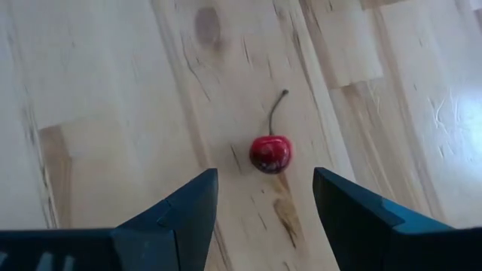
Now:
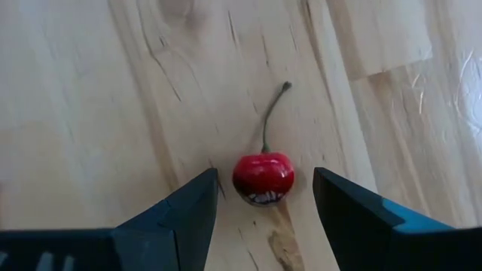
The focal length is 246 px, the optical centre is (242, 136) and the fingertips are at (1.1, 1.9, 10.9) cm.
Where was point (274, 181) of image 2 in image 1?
[279, 155]
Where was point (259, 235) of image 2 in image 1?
[266, 202]
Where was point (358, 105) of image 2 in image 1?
[335, 107]
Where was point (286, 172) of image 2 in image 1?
[287, 149]
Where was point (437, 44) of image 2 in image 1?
[386, 67]
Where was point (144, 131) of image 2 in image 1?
[183, 122]
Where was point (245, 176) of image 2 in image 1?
[259, 150]
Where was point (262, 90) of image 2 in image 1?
[267, 94]
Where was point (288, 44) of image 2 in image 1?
[285, 64]
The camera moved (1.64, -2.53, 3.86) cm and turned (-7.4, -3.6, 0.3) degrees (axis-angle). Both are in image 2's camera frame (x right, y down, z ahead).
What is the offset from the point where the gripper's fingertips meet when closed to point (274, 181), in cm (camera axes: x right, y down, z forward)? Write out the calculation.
Same point in image 1: (279, 155)
Lens distortion: small
Corrected for the turn = (279, 155) rotated by (7.4, 3.6, -0.3) degrees = (295, 123)
Parallax in y = 123 - 181 = -58 px
Pixels from centre = 123 - 136 = -13 px
Depth = (focal length · move down - pixels from centre · move ahead) / parallax = (246 · (-2.53) - (-13) · 3.86) / (-58) = (-622.38 - (-50.18)) / (-58) = -572.2 / (-58) = 9.9 cm
Right of the camera = (x - centre x) · depth / focal length = (274 - 242) · 9.9 / 246 = 1.3 cm
Down from the camera = (y - centre y) · depth / focal length = (181 - 136) · 9.9 / 246 = 1.8 cm
Offset = (right, down, depth) - fingertips = (1.3, 1.8, 9.9) - (1.1, 1.9, 10.9) = (0.2, -0.1, -1.0) cm
Is that point where the fingertips would close? yes
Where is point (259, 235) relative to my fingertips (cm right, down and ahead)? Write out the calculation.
Same point in image 1: (266, 202)
Lens distortion: small
Corrected for the turn = (266, 202) rotated by (7.4, 3.6, -0.3) degrees = (281, 169)
Parallax in y = 169 - 235 = -66 px
Pixels from centre = 169 - 136 = 33 px
Depth = (focal length · move down - pixels from centre · move ahead) / parallax = (246 · (-2.53) - 33 · 3.86) / (-66) = (-622.38 - 127.38) / (-66) = -749.76 / (-66) = 11.4 cm
Right of the camera = (x - centre x) · depth / focal length = (259 - 242) · 11.4 / 246 = 0.8 cm
Down from the camera = (y - centre y) · depth / focal length = (235 - 136) · 11.4 / 246 = 4.6 cm
Offset = (right, down, depth) - fingertips = (0.8, 4.6, 11.4) - (1.1, 1.9, 10.9) = (-0.3, 2.7, 0.5) cm
Is that point where the fingertips would close? no
